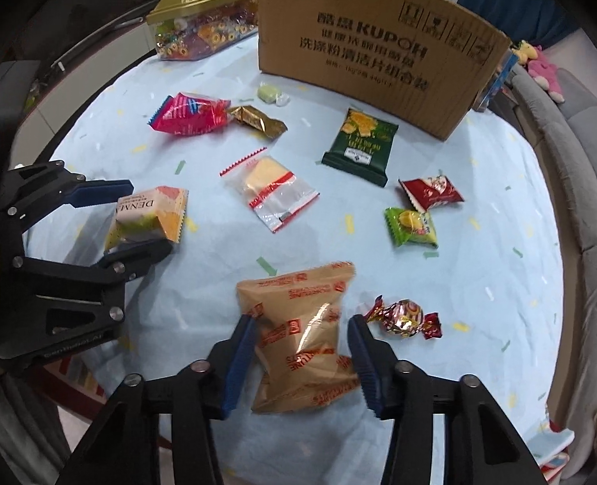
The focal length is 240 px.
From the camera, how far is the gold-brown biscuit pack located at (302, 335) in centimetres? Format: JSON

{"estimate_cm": 9.4}

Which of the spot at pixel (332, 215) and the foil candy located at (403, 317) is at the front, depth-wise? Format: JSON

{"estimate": "foil candy located at (403, 317)"}

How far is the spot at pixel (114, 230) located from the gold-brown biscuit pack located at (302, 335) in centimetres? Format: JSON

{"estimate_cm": 13.4}

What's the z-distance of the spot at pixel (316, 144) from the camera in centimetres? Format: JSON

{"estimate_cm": 19.0}

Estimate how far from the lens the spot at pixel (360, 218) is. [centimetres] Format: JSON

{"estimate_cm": 16.5}

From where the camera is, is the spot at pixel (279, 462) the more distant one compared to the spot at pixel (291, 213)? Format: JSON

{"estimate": false}

